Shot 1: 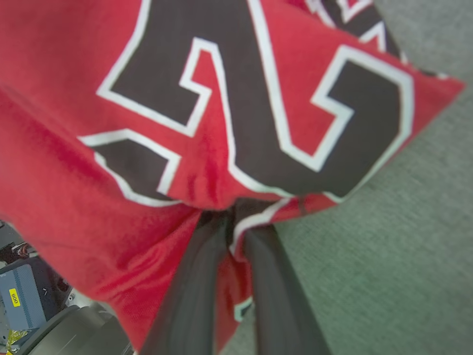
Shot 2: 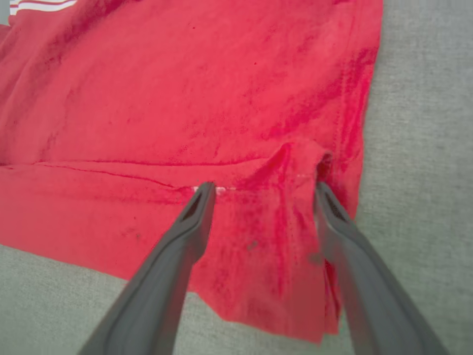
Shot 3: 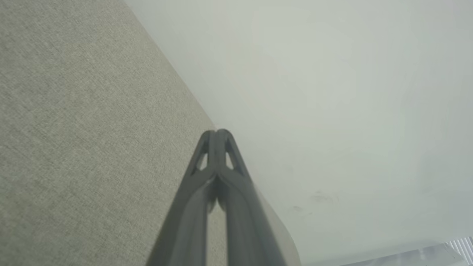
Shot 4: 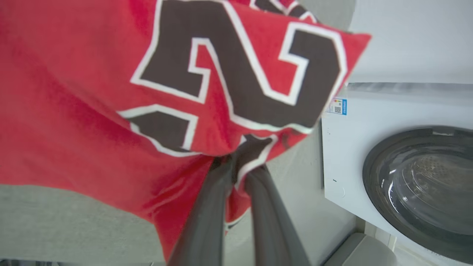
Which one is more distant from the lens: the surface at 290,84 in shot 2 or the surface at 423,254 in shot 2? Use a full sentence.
Ranking the surface at 290,84 in shot 2 and the surface at 423,254 in shot 2 by depth, the farther comes out as the surface at 290,84 in shot 2.
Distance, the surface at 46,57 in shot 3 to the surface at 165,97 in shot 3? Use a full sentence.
A string stretched from the surface at 46,57 in shot 3 to the surface at 165,97 in shot 3 would measure 9.3 centimetres.
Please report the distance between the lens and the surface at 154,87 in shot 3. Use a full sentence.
The camera sees the surface at 154,87 in shot 3 at a depth of 20.1 centimetres.
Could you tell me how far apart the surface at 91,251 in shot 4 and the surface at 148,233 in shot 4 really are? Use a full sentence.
Taking depth into account, the surface at 91,251 in shot 4 and the surface at 148,233 in shot 4 are 4.6 centimetres apart.
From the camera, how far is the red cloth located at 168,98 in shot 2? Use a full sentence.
Looking through the camera, the red cloth located at 168,98 in shot 2 is about 17.6 centimetres away.
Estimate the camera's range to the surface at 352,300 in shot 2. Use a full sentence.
The surface at 352,300 in shot 2 sits 6.5 centimetres from the camera.
